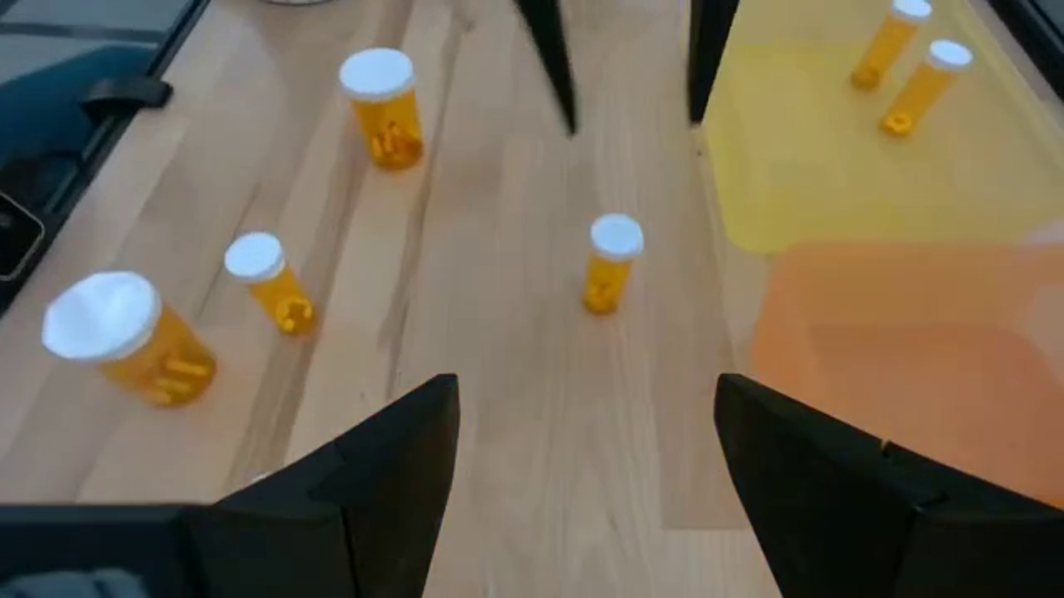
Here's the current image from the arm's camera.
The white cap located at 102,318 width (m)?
about 0.047m
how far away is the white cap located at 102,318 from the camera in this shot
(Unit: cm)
about 23.4cm
